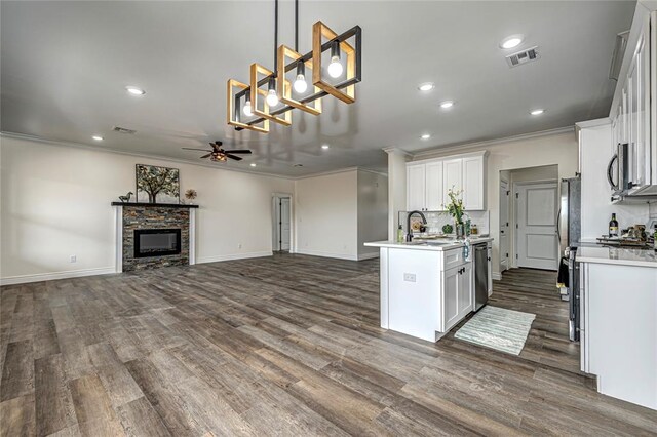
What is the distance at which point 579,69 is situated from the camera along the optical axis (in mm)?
2850

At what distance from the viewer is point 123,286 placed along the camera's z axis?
4879 mm

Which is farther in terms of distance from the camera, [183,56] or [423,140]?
[423,140]

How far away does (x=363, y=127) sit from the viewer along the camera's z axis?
4625mm

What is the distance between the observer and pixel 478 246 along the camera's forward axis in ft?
11.8

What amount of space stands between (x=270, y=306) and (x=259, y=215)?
5443 mm

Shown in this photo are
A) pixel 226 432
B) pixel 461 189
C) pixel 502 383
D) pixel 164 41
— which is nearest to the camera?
pixel 226 432

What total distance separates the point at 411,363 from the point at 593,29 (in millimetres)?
3107

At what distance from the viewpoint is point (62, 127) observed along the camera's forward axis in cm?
467

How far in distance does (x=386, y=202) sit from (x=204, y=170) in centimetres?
570

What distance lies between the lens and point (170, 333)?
2861 millimetres

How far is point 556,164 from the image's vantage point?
485 cm

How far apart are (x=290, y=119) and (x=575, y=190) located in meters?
3.69

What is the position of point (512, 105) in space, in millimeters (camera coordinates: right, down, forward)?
(2493, -1534, 3732)

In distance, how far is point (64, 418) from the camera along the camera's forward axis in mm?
1656

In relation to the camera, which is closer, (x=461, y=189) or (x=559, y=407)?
(x=559, y=407)

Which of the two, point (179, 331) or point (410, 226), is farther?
point (410, 226)

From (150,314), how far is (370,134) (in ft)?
14.2

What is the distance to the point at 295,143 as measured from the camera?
5574 millimetres

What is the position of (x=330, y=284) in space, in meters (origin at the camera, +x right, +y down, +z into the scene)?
(0.03, 1.20, 5.02)

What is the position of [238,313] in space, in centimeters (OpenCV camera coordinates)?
(-113, 120, 348)

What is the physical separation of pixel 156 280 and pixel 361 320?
4282 mm

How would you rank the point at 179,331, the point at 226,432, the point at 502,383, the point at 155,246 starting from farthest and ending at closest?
1. the point at 155,246
2. the point at 179,331
3. the point at 502,383
4. the point at 226,432
